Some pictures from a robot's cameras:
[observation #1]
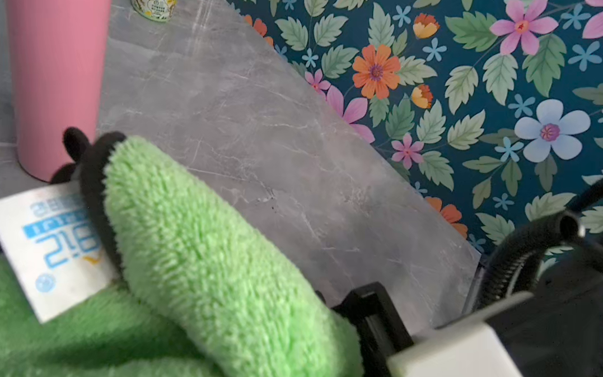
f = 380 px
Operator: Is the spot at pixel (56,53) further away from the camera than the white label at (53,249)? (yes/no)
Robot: yes
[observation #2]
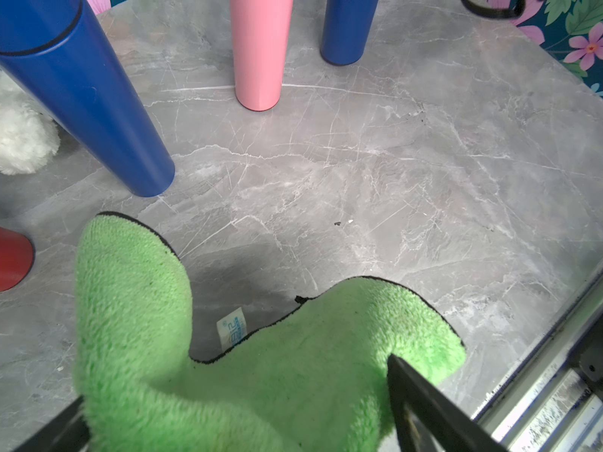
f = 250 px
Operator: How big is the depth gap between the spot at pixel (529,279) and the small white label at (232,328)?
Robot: about 82 mm
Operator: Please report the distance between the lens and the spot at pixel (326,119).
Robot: about 374 mm
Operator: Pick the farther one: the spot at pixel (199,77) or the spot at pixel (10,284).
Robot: the spot at pixel (199,77)
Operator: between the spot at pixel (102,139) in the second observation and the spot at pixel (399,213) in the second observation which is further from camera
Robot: the spot at pixel (399,213) in the second observation
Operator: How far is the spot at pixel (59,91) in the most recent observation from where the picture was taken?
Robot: about 143 mm
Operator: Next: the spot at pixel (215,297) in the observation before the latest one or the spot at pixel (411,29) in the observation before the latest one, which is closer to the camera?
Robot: the spot at pixel (215,297) in the observation before the latest one
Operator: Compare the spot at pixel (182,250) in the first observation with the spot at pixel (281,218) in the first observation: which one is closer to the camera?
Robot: the spot at pixel (182,250) in the first observation
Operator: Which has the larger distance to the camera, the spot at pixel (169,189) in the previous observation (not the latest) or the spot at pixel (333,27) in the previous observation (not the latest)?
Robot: the spot at pixel (333,27) in the previous observation (not the latest)
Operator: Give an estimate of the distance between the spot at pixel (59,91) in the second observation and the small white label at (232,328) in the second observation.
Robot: about 242 mm
